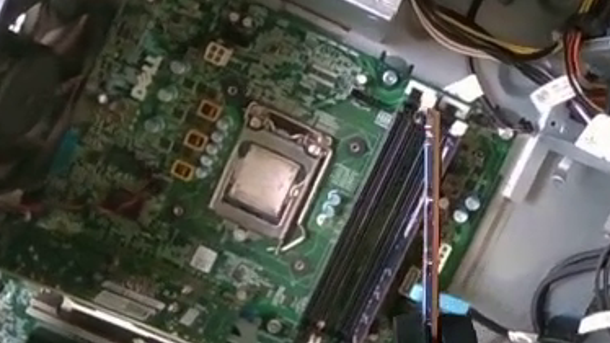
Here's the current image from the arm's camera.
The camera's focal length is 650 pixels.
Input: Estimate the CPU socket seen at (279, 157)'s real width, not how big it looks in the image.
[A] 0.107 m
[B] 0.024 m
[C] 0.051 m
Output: C
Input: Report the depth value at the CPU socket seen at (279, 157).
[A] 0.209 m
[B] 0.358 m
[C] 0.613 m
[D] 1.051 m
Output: B
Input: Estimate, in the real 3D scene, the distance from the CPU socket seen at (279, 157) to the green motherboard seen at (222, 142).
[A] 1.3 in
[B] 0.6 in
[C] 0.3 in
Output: A
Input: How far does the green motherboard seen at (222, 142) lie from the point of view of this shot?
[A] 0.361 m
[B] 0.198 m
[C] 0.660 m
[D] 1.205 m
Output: A
